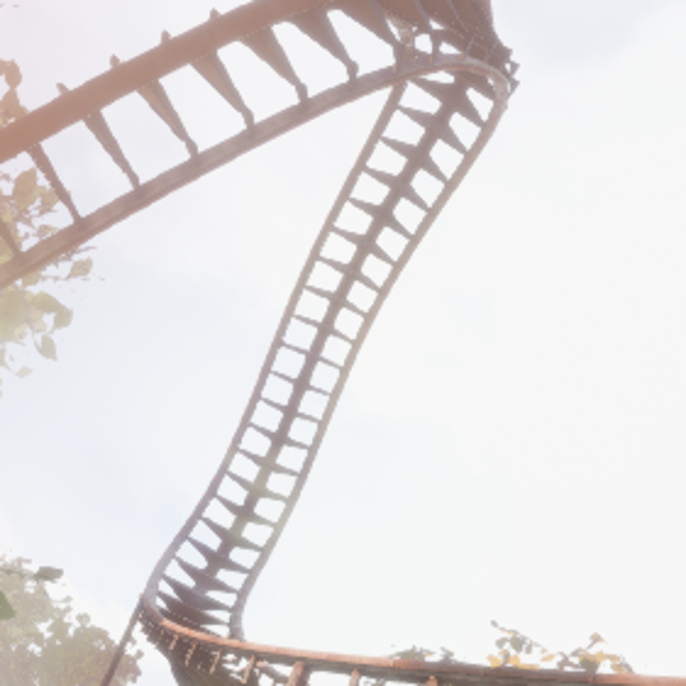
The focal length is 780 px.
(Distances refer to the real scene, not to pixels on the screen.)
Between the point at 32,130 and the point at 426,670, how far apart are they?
8128 mm

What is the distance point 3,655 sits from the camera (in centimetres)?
5667

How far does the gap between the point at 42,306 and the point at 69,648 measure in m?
58.6

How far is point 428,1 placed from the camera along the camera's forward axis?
1413cm

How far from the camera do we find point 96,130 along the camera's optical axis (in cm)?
1082

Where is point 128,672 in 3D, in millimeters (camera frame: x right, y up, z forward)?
(-18252, -27987, 60771)

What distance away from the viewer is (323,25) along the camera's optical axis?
12.2 m

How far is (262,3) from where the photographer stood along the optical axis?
1169 cm

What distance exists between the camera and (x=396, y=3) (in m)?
13.5

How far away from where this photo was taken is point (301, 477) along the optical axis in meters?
21.3

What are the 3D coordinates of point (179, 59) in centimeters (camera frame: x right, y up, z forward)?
(-226, 359, 1113)

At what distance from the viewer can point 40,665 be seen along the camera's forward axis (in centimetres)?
5737

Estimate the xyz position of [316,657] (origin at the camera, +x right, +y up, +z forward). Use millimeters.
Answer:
(-289, -3499, 8239)

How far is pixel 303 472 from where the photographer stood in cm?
2139

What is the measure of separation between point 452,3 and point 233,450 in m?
11.5
